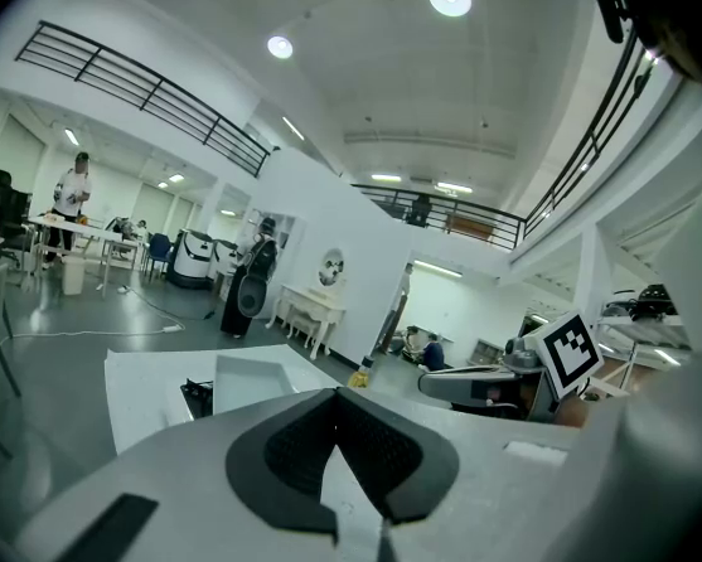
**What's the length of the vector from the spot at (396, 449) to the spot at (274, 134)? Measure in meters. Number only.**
5.63

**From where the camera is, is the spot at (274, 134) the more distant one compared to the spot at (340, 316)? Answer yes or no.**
yes

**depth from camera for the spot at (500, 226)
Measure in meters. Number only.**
3.06

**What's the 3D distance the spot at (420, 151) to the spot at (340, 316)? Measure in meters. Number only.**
4.11

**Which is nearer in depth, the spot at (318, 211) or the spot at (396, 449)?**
spot at (396, 449)

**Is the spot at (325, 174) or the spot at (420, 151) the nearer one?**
spot at (325, 174)

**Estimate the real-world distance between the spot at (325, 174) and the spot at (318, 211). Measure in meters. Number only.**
0.68

